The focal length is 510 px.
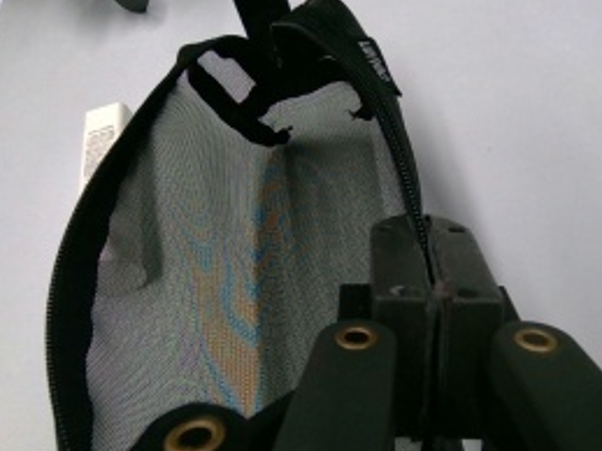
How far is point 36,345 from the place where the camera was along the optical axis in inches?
8.44

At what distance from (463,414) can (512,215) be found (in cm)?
13.3

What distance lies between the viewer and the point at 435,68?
234 millimetres

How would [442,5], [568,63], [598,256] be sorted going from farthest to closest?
[442,5], [568,63], [598,256]

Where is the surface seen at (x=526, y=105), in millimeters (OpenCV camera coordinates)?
(99, -53, 211)

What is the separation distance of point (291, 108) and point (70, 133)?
132 millimetres

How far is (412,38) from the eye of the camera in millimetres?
247

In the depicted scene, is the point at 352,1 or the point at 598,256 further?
the point at 352,1

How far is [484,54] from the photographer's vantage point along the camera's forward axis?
0.231m

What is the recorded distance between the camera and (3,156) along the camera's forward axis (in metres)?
0.276

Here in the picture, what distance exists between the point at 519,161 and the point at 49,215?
0.210 metres

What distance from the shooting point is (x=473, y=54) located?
0.763ft

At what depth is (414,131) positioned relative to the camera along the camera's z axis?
0.219 m

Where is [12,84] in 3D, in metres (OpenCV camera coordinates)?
(-0.161, -0.080, 0.306)

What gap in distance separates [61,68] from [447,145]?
0.734 ft

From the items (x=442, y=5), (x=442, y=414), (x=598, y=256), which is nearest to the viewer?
(x=442, y=414)

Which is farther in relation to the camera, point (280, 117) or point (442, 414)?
point (280, 117)

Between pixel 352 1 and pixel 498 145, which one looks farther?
pixel 352 1

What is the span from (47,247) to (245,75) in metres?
0.121

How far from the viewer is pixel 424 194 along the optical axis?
0.666 feet

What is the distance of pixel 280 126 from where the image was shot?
8.07 inches

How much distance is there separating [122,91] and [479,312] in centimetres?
25.3

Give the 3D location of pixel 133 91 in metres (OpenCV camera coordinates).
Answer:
(-0.086, -0.070, 0.276)
